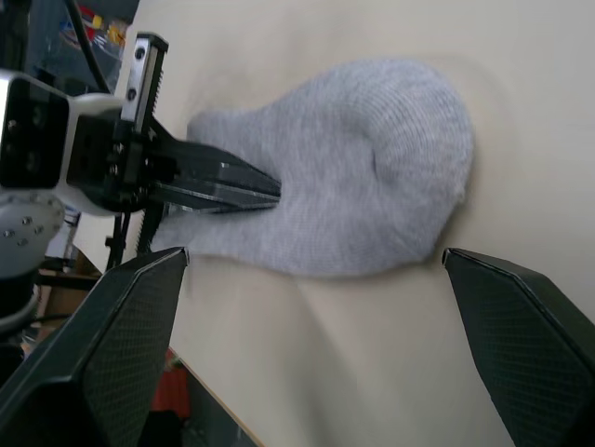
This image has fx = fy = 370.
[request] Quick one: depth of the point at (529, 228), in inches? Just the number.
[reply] 3.5
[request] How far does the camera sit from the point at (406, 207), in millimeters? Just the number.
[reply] 96
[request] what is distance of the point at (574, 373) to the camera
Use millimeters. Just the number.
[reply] 57
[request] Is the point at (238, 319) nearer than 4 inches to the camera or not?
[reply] Nope.
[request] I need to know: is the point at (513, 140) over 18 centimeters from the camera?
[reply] Nope.
